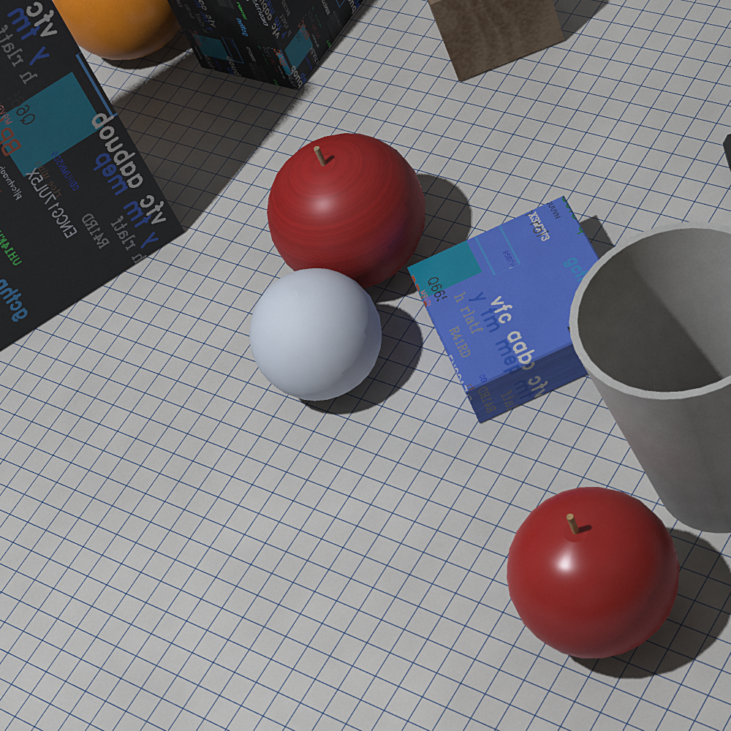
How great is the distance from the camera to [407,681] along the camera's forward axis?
75.8 cm

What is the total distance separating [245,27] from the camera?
95.3 cm

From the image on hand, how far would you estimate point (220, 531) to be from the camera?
0.828 metres

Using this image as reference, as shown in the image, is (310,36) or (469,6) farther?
(310,36)

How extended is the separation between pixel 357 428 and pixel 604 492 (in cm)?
15.1

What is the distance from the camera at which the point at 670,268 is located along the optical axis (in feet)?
2.376

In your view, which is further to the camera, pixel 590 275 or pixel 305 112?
pixel 305 112

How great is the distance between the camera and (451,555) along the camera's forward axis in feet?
2.579

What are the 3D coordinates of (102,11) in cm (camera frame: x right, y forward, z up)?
(-13.2, 98.0, 17.7)

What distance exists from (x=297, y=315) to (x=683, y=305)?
0.166 metres

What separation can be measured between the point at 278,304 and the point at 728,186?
0.206 metres

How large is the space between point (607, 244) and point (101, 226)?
236 mm

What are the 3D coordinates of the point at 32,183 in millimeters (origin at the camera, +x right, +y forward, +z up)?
(-149, 877, 82)

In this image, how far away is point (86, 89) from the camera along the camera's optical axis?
86.0cm

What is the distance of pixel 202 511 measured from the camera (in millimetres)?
837

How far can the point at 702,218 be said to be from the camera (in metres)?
0.850

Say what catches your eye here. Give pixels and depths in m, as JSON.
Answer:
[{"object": "box", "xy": [509, 306], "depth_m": 0.822}]
